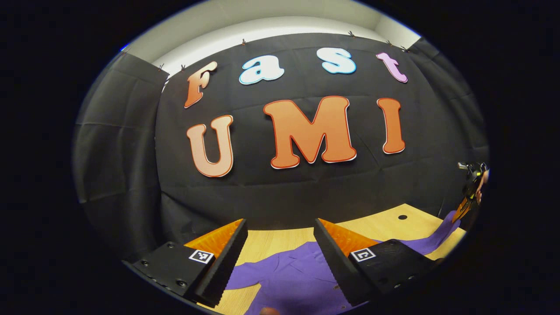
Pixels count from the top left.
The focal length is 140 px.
- How far into the scene is point (370, 175), counting from the camera?
- 57.3 cm
- How far into the scene is point (323, 156), counting from the camera?
- 58.1 cm
- How far into the scene is point (233, 172), counting from the camera?
- 67.0 cm
